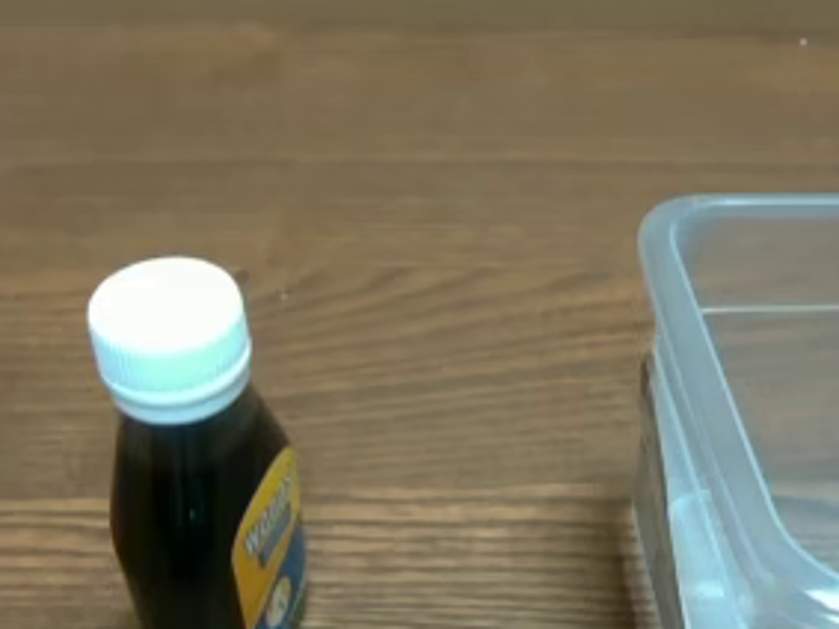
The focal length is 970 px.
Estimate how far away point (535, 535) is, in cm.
29.4
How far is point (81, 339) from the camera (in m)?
0.35
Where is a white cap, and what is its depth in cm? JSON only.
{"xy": [170, 333], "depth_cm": 18.0}
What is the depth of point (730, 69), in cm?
54.7
